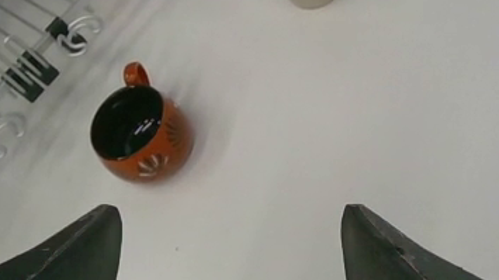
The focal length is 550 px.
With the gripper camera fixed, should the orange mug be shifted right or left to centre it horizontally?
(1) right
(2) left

(1)

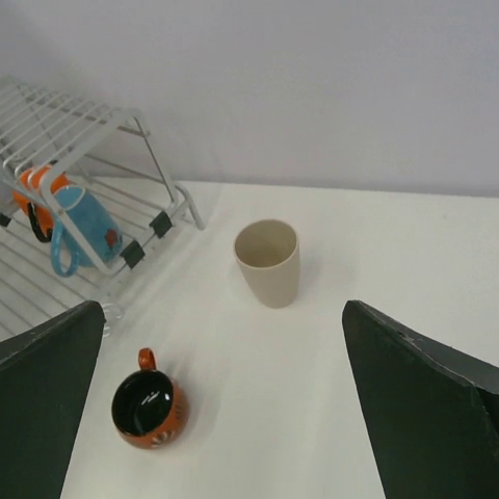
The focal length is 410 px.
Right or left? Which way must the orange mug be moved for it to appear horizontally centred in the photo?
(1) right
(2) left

(1)

